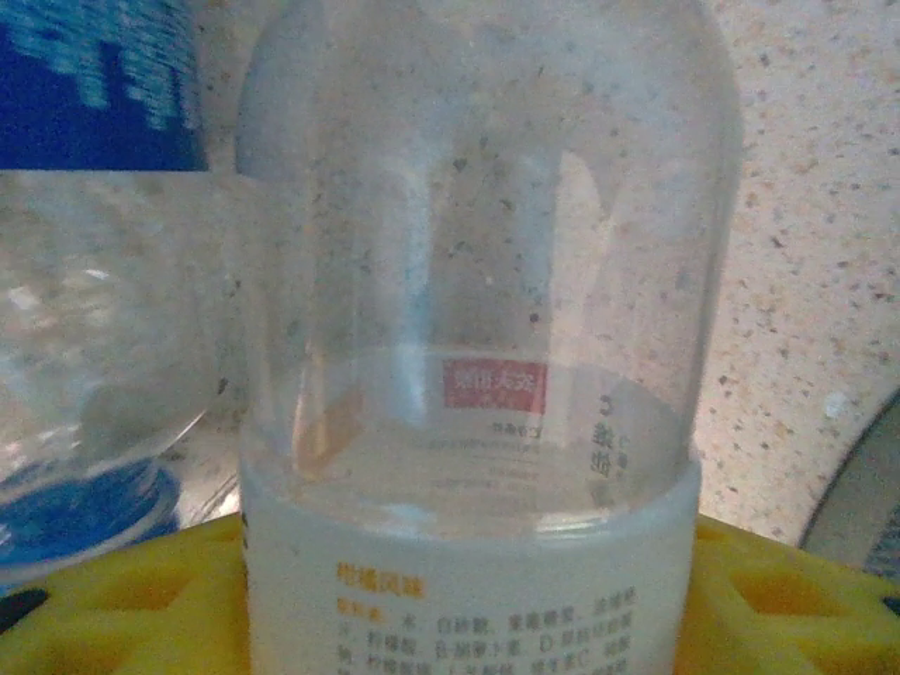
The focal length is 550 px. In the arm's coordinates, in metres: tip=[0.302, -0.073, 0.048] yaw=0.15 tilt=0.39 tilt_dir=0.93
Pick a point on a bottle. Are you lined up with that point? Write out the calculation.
Bottle: at (107, 371)
Going straight down, the gripper lands at: (414, 454)
Error right in the picture ≈ -0.061 m
Error up in the picture ≈ 0.024 m
Picture right, in the arm's axes = (cos(yaw), sin(yaw)) = (cos(0.15), sin(0.15)) = (0.989, 0.149)
Picture up, in the arm's axes = (-sin(yaw), cos(yaw)) = (-0.149, 0.989)
Move = error right × picture right + error up × picture up = -0.061 × (0.989, 0.149) + 0.024 × (-0.149, 0.989) = (-0.064, 0.015) m
Goal = tip + move = (0.302, -0.073) + (-0.064, 0.015) = (0.238, -0.058) m
Length of the move = √((-0.064)² + 0.015²) = 0.066 m
Lined up (within 0.02 m)? 0.066 ≥ 0.02, so no
